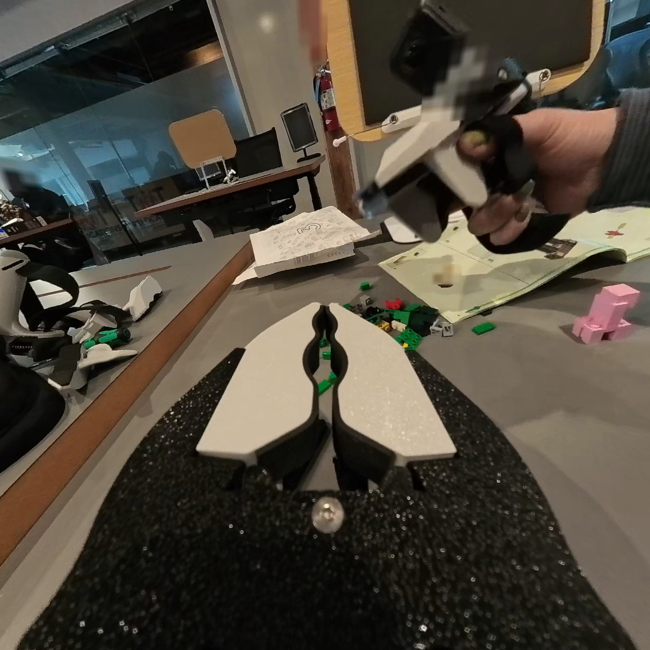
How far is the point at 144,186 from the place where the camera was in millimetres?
3858

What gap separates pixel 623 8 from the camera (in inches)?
131.40

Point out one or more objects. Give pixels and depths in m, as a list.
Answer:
- grey table (527,404): 0.174 m
- white paper bag (309,242): 0.416 m
- open instruction booklet (492,271): 0.294 m
- pink built pig (605,317): 0.189 m

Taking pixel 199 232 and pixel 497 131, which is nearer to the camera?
pixel 497 131

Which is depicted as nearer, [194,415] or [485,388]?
[194,415]

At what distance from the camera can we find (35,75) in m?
3.255

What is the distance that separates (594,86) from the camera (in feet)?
8.532

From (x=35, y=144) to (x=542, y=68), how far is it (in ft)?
18.823

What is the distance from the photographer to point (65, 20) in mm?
2873

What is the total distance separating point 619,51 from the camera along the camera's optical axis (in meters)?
2.529

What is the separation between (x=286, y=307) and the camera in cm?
35.8

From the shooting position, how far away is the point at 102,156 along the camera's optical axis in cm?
369.1

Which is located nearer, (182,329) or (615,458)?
(615,458)

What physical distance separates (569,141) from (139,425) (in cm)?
38.1

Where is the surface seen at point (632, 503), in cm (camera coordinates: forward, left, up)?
(12.4, -14.0, -8.1)

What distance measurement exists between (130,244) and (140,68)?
2083 millimetres

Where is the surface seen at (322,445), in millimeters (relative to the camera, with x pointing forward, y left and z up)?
(184, 2, -81)

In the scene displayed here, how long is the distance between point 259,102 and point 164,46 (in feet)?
3.709
